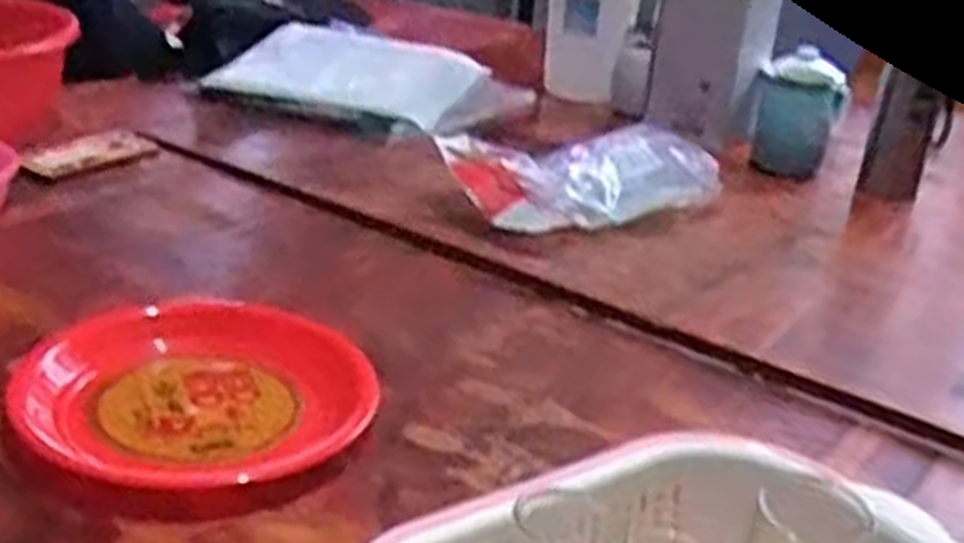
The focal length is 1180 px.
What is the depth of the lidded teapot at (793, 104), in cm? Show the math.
Edges: (800, 44), (799, 181)
Real span ≈ 16.1 cm
Span in the image = √((800 - 799)² + (181 - 44)²) = 137 px
Distance = focal length · real span / span in the image = 1180 · 16.1 / 137 = 138.7 cm
